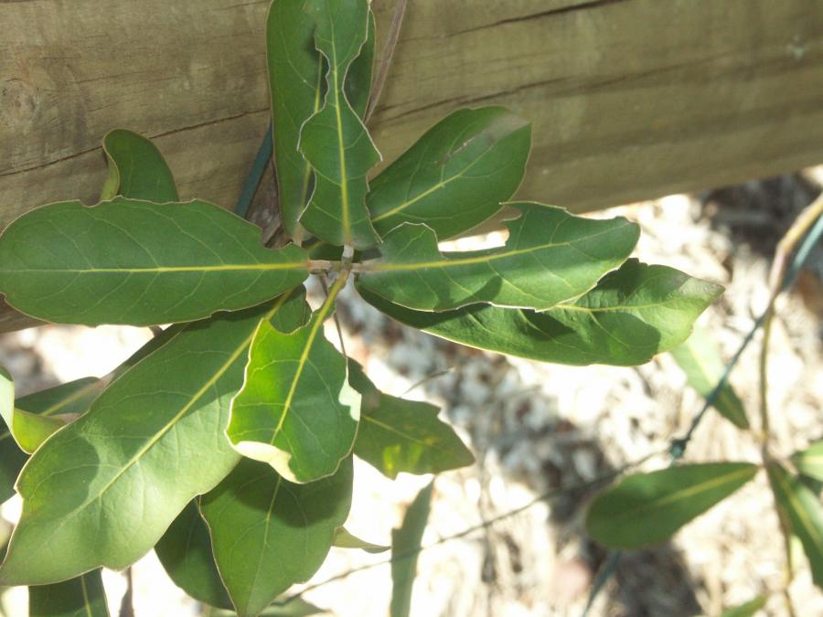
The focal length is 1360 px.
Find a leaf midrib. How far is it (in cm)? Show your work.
Position in the image: (172, 420)
Endpoints: (44, 546), (287, 293)
Size in pixels = √((287 - 44)² + (546 - 293)²) = 351 px
Physical size ≈ 8.7 cm
Depth = focal length · physical size / size in pixels = 1360 · 8.7 / 351 = 33.7 cm
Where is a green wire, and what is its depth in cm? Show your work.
Position in the image: (255, 175)
Endpoints: (239, 216), (271, 125)
Size in pixels = √((271 - 239)² + (216 - 125)²) = 96 px
Physical size ≈ 2.6 cm
Depth = focal length · physical size / size in pixels = 1360 · 2.6 / 96 = 36.8 cm
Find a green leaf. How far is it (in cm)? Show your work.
Position in the image: (580, 324)
Endpoints: (366, 300), (720, 292)
Size in pixels = √((720 - 366)² + (300 - 292)²) = 354 px
Physical size ≈ 9.0 cm
Depth = focal length · physical size / size in pixels = 1360 · 9.0 / 354 = 34.6 cm
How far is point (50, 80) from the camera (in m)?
0.339
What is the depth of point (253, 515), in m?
0.342
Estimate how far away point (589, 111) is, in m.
0.410
